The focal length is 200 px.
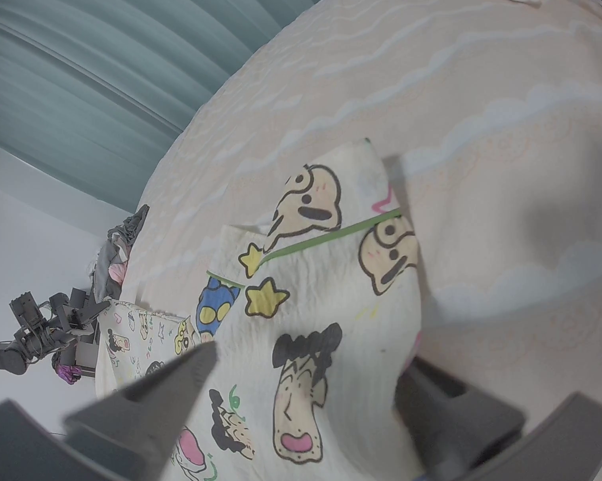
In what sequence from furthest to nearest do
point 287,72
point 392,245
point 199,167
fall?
point 199,167 → point 287,72 → point 392,245

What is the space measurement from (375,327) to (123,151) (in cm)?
208.3

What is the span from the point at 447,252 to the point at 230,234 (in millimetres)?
118

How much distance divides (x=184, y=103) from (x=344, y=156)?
150.1cm

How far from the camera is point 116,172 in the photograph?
1.458 meters

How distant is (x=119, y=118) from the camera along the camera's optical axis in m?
1.010

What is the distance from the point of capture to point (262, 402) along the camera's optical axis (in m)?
0.084

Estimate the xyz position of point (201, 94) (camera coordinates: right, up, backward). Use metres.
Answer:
(-0.606, 0.913, -1.017)

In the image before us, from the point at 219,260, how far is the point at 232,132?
0.866ft

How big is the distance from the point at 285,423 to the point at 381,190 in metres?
0.113

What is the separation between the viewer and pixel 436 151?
0.294 ft

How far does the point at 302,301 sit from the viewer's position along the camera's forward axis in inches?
3.52

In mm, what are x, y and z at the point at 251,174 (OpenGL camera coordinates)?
(-50, 68, -200)

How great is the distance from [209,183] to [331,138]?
0.656 ft

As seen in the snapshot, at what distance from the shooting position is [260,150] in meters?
0.206

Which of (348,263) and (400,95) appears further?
(400,95)

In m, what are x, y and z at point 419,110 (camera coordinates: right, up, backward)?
(0.073, 0.078, -0.103)

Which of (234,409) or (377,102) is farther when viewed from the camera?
(377,102)

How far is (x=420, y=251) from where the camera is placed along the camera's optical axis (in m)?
0.082

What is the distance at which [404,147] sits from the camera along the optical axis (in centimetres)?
10.3

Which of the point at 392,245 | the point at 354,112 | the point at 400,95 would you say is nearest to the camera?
the point at 392,245

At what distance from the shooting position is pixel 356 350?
2.84 inches

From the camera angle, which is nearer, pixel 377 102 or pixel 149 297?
pixel 377 102
